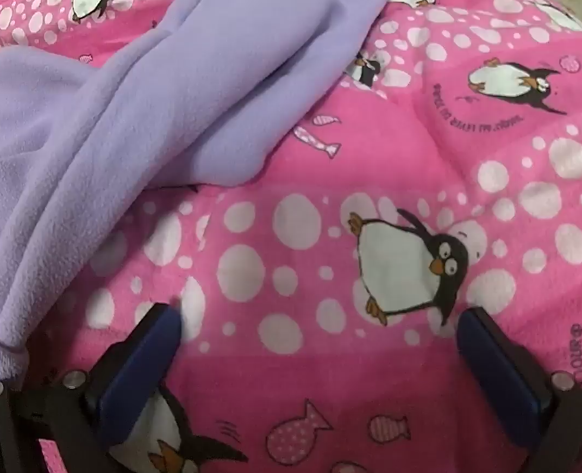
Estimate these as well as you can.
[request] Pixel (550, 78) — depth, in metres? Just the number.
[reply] 0.117
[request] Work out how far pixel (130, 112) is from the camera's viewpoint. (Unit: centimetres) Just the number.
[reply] 9.4
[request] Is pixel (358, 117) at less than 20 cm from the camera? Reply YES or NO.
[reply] YES
